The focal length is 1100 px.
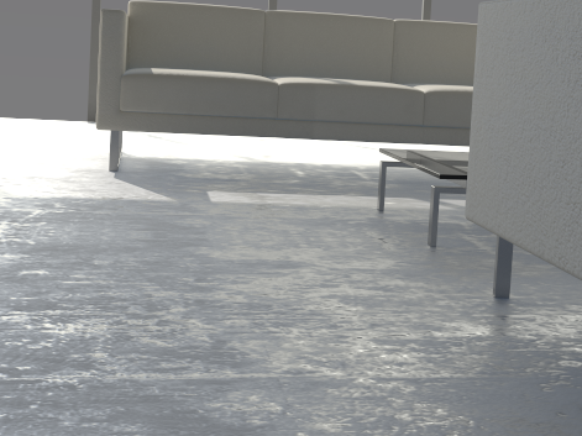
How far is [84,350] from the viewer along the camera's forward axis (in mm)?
1713

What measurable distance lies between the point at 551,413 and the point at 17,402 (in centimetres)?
70

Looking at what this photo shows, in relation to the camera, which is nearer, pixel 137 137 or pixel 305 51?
pixel 305 51

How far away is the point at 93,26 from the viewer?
21.2ft

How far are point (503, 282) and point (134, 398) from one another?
96 cm

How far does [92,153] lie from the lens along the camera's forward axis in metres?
4.71

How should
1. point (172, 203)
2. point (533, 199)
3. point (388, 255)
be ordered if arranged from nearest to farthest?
point (533, 199) → point (388, 255) → point (172, 203)

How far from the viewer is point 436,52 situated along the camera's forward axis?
4.78 metres

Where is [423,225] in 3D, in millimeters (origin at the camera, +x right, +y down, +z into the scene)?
(381, 22, 3145)

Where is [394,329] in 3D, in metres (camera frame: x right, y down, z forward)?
(0.18, 0.19, 1.92)

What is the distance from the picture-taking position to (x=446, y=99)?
4.20 metres

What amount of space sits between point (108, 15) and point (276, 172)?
35.2 inches

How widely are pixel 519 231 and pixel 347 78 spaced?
9.69 feet

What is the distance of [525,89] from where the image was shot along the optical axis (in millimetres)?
1851

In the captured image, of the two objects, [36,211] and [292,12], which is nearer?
[36,211]

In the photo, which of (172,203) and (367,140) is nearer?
(172,203)

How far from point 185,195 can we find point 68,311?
1.60 m

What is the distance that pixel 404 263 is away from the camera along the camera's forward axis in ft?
8.32

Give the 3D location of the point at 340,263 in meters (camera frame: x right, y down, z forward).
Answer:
(0.11, 0.10, 2.50)

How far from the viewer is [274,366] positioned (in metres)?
1.66

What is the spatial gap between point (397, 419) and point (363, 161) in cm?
364

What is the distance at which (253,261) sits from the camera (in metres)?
2.48

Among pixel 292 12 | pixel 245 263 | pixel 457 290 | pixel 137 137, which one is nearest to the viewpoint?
pixel 457 290
